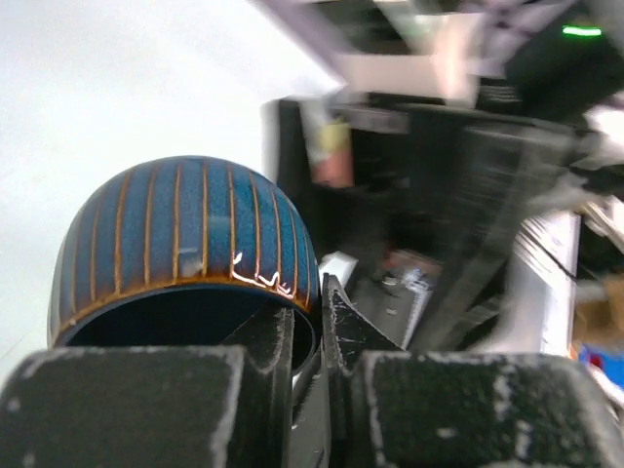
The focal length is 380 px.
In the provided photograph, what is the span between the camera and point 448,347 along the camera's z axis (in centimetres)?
18.1

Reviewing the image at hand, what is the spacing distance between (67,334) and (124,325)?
4.3 cm

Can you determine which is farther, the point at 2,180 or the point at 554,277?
the point at 554,277

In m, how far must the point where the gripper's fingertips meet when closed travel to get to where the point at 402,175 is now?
0.080

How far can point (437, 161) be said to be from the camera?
0.173m

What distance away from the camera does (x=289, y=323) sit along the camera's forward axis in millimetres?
97

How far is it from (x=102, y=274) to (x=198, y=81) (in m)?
0.624

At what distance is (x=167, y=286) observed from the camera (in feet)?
0.298

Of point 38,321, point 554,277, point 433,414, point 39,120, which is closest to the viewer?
point 433,414

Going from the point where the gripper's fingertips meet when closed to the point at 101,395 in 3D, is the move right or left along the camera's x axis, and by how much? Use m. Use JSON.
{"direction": "left", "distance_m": 0.017}

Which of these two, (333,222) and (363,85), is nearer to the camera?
(363,85)

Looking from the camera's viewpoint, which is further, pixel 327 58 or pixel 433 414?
pixel 327 58

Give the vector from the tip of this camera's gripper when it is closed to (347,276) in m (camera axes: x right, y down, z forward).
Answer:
(0.058, 0.051, 0.513)

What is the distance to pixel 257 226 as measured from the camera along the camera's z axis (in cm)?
10.8

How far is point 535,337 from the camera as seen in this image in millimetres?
881

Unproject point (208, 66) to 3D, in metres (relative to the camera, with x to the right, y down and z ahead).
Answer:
(-0.187, -0.296, 0.659)

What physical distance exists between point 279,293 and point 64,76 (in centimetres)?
59.1

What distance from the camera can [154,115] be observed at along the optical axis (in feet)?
1.887

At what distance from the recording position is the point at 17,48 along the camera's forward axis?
1.659 feet

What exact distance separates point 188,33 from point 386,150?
2.026 ft

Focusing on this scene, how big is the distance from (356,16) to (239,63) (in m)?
0.592

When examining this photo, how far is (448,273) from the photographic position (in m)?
0.166

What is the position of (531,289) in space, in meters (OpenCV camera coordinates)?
(0.537, 0.129, 0.938)

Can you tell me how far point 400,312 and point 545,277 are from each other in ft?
1.776

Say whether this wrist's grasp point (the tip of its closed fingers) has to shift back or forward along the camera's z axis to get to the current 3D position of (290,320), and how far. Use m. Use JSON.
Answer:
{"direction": "back", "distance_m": 0.051}

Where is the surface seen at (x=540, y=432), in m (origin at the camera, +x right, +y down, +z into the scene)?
(0.018, 0.016, 0.030)

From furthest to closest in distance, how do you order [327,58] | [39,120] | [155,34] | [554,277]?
[554,277] → [327,58] → [155,34] → [39,120]
